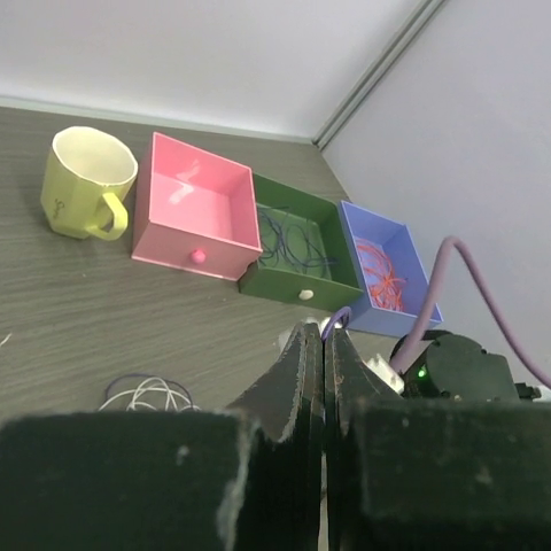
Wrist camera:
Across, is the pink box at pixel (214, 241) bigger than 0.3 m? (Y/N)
N

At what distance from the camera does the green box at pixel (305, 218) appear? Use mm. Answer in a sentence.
Along the camera's viewing axis, the green box at pixel (305, 218) is 822 mm out.

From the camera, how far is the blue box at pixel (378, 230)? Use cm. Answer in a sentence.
The range from the camera to the blue box at pixel (378, 230) is 88.9 cm.

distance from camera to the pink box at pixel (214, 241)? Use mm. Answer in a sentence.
Relative to the camera, the pink box at pixel (214, 241) sits at a depth of 565 mm.

